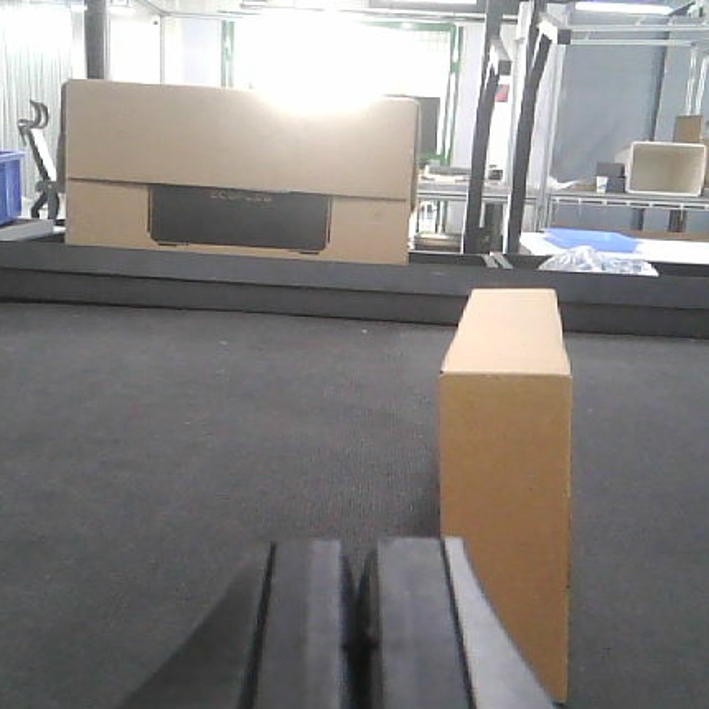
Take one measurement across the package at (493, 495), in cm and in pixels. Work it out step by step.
Physical size ≈ 5.3 cm
Edge pixels: (441, 495), (571, 495)
Size in pixels = 571 - 441 = 130 px
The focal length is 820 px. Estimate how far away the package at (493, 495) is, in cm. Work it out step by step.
Depth = focal length × physical size / size in pixels = 820 × 5.3 / 130 = 33.4 cm
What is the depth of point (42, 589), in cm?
43.9
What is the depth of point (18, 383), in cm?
78.4
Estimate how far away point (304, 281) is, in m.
1.100
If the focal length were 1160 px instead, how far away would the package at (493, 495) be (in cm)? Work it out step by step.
Depth = focal length × physical size / size in pixels = 1160 × 5.3 / 130 = 47.3 cm
